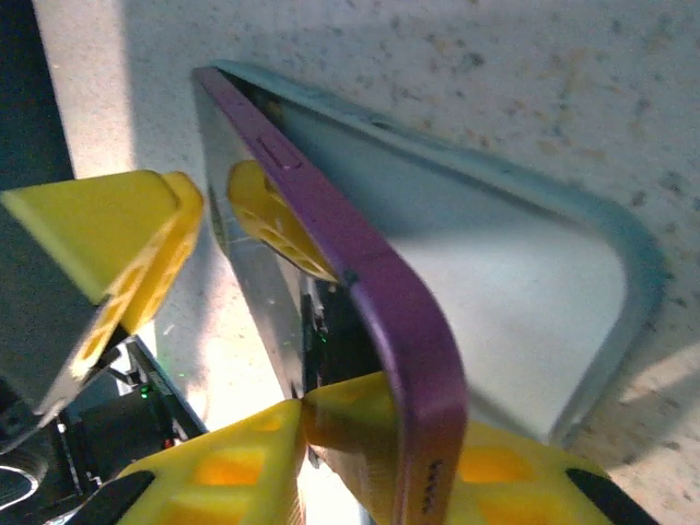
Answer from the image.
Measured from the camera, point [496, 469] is 72 millimeters away.
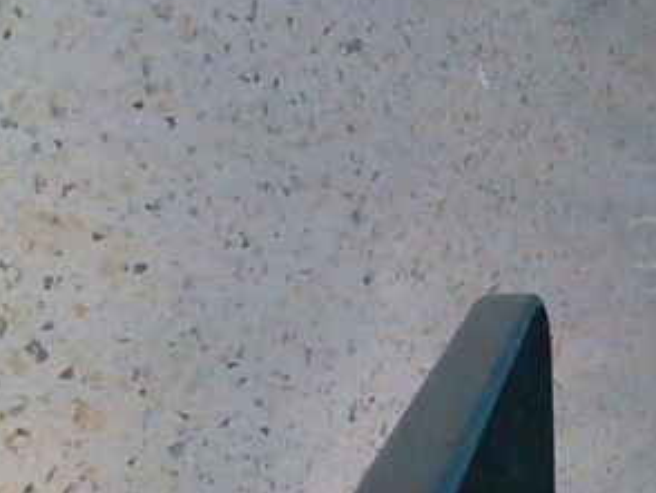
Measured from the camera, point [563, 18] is 343 millimeters away.
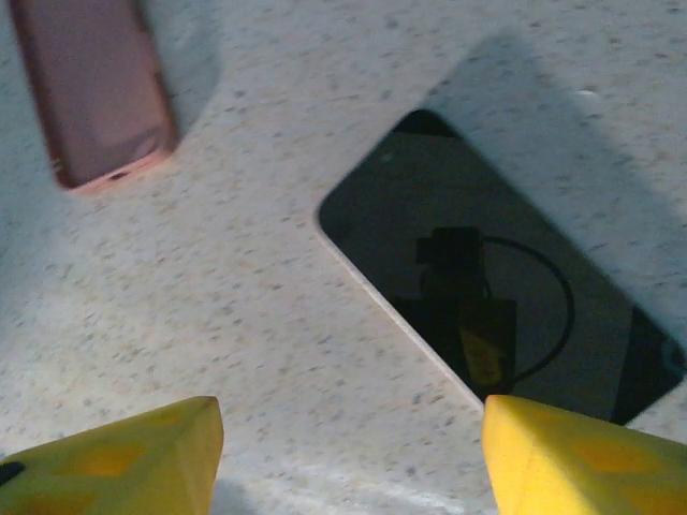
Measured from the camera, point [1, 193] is 240 millimeters away.
